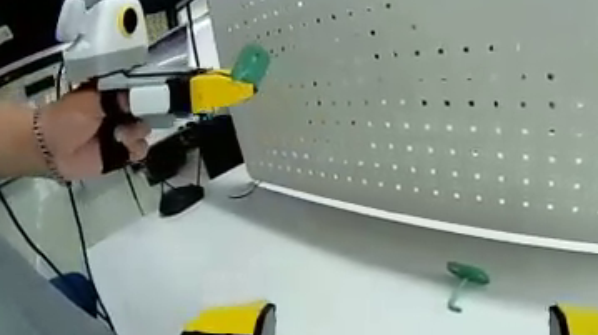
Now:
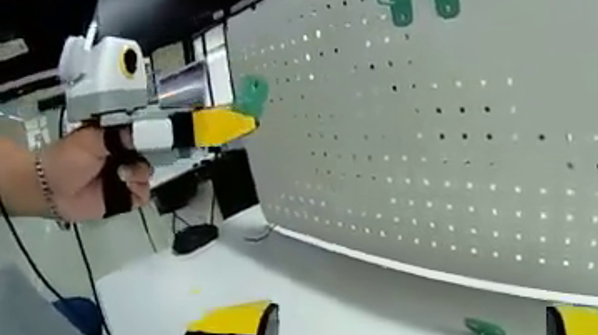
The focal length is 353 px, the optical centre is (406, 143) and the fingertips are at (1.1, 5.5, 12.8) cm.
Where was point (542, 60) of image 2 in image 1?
[521, 1]
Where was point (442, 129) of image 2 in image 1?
[421, 71]
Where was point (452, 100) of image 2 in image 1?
[431, 43]
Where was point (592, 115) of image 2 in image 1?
[573, 55]
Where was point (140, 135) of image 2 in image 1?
[137, 101]
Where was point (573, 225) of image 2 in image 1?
[556, 167]
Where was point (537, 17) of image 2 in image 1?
out of view
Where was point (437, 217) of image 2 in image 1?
[418, 161]
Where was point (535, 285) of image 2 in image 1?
[520, 231]
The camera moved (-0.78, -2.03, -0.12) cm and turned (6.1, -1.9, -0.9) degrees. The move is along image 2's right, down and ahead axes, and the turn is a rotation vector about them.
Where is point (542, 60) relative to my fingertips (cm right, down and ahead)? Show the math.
In image 1: (521, 1)
Lens distortion: too large to triangulate
Depth ≈ 28.3 cm
Right of the camera ≈ 11.7 cm
Down from the camera ≈ -7.1 cm
Offset = (right, down, depth) - fingertips = (11.7, -7.1, 28.3) - (1.1, 5.5, 12.8) = (10.6, -12.6, 15.5) cm
Between the fingers? no
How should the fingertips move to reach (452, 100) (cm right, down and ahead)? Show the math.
In image 1: (431, 43)
Lens distortion: too large to triangulate
Depth ≈ 34.3 cm
Right of the camera = (x - centre x) × depth / focal length = (452 - 406) × 34.3 / 353 = 4.5 cm
Down from the camera = (y - centre y) × depth / focal length = (100 - 143) × 34.3 / 353 = -4.2 cm
Offset = (right, down, depth) - fingertips = (4.5, -4.2, 34.3) - (1.1, 5.5, 12.8) = (3.4, -9.7, 21.5) cm
Between the fingers? no
